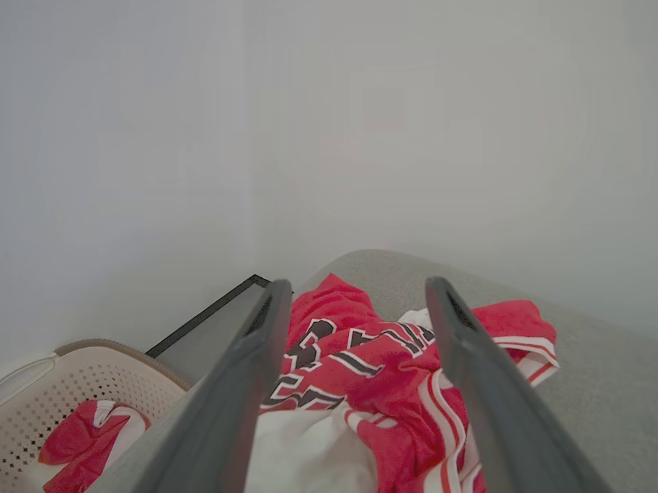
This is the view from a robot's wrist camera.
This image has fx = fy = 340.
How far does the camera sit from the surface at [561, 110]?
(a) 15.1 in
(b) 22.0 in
(a)
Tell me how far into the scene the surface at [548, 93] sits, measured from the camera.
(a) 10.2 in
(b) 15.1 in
(b)
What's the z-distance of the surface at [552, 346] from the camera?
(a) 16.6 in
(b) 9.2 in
(b)
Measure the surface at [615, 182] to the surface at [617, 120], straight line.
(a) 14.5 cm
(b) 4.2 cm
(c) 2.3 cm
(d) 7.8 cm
(d)
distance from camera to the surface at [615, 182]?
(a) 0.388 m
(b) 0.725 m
(a)
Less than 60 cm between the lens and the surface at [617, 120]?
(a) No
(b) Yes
(b)
